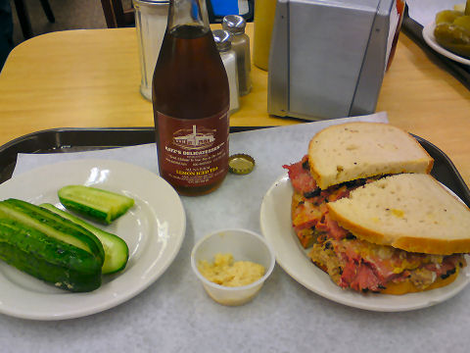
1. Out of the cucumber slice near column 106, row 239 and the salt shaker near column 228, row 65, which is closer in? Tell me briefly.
Going with the cucumber slice.
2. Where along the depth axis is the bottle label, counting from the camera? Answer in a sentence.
I'd estimate 22 inches.
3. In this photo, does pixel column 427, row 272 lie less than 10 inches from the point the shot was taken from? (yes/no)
no
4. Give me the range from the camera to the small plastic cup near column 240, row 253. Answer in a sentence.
It's 21 inches away.
